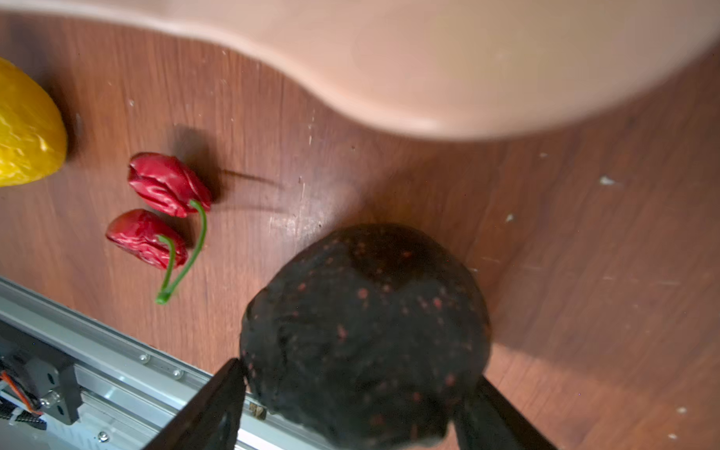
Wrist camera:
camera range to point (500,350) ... 11 centimeters.
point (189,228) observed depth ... 13 centimeters.
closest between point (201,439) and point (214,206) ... Point (201,439).
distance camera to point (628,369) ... 10 centimeters.
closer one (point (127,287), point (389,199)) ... Point (389,199).
